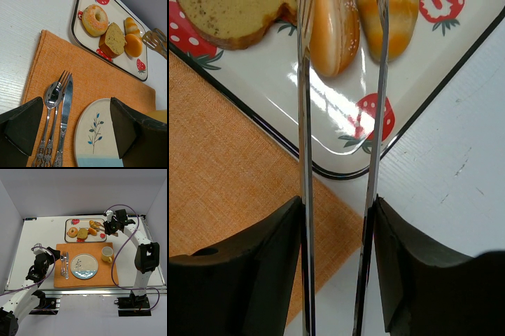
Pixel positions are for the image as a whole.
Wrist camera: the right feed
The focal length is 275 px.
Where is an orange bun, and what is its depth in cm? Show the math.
Location: (339, 31)
Edge pixels: (310, 38), (359, 38)
Span in the image = 359 - 310 = 49 px
Real span ≈ 4.2 cm
Distance from the camera = focal length * real span / span in the image = 275 * 4.2 / 49 = 23.6 cm
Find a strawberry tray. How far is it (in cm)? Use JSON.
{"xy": [335, 175], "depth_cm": 26.5}
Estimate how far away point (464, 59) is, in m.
0.256
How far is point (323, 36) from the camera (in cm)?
22.0
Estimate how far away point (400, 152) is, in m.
0.280
